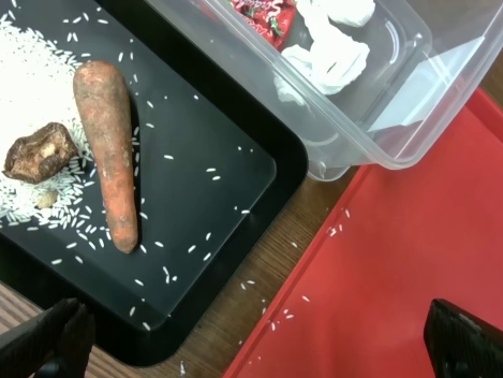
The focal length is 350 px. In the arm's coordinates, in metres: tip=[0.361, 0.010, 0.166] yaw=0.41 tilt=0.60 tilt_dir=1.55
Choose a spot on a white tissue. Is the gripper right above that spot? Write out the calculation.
White tissue: pixel (330, 64)
Where the gripper would land: (192, 256)
Offset right in the image ≈ 0.102 m
Offset up in the image ≈ 0.152 m
Image right, in the arm's axes = (cos(yaw), sin(yaw)) = (cos(0.41), sin(0.41)) = (0.917, 0.399)
Image up, in the arm's axes = (-sin(yaw), cos(yaw)) = (-0.399, 0.917)
Move = offset right × image right + offset up × image up = 0.102 × (0.917, 0.399) + 0.152 × (-0.399, 0.917) = (0.033, 0.180) m
Target = tip + move = (0.361, 0.010) + (0.033, 0.180) = (0.394, 0.190) m
Distance to move = √(0.033² + 0.180²) = 0.183 m
Lined up (within 0.02 m)? 0.183 ≥ 0.02, so no
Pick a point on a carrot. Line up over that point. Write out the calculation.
Carrot: pixel (100, 89)
Where the gripper would land: (192, 256)
Offset right in the image ≈ -0.064 m
Offset up in the image ≈ 0.109 m
Image right, in the arm's axes = (cos(yaw), sin(yaw)) = (cos(0.41), sin(0.41)) = (0.917, 0.399)
Image up, in the arm's axes = (-sin(yaw), cos(yaw)) = (-0.399, 0.917)
Move = offset right × image right + offset up × image up = -0.064 × (0.917, 0.399) + 0.109 × (-0.399, 0.917) = (-0.102, 0.074) m
Target = tip + move = (0.361, 0.010) + (-0.102, 0.074) = (0.259, 0.084) m
Distance to move = √((-0.102)² + 0.074²) = 0.126 m
Lined up before the move (within 0.02 m)? 0.126 ≥ 0.02, so no
